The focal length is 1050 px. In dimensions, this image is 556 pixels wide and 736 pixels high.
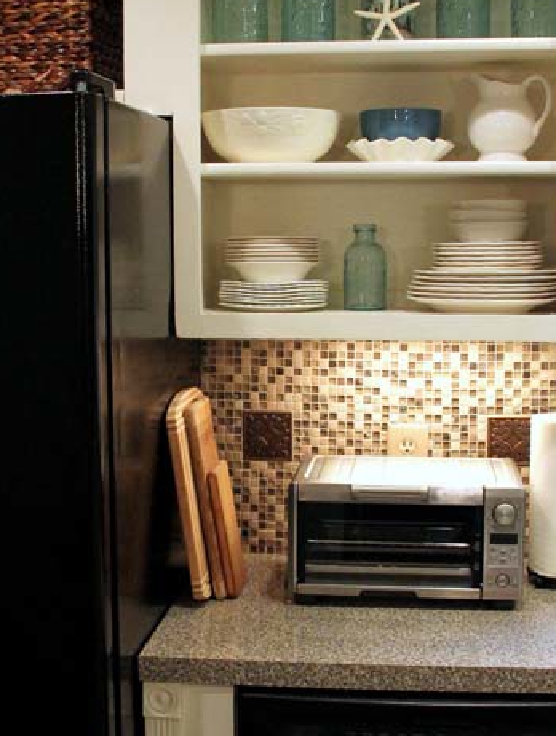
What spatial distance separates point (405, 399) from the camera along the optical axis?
2308 mm

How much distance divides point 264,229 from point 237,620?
0.85 metres

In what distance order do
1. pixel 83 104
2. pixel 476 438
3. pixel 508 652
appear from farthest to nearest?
pixel 476 438, pixel 508 652, pixel 83 104

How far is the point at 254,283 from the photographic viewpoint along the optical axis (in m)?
2.08

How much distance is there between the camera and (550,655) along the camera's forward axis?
1.81 m

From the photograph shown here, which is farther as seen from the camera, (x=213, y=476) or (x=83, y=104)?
(x=213, y=476)

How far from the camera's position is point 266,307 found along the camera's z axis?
6.79 feet

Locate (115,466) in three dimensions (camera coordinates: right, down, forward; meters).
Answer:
(-0.26, 0.16, 1.70)

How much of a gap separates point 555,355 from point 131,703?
1.13m

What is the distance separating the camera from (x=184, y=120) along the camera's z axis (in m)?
2.01

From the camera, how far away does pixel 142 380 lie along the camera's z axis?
1861mm

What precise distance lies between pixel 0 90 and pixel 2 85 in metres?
0.01

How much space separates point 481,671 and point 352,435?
27.4 inches

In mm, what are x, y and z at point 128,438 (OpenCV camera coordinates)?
(-249, 116, 1768)

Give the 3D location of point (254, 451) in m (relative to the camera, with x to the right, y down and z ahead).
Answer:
(-0.05, 0.18, 2.37)

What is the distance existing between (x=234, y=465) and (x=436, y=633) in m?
0.66

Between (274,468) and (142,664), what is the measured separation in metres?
0.66

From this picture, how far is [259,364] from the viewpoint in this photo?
2.35 meters

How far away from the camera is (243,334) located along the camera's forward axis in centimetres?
206

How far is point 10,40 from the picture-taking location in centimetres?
204

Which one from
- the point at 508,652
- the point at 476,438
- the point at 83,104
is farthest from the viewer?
the point at 476,438

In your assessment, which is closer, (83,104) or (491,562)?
(83,104)
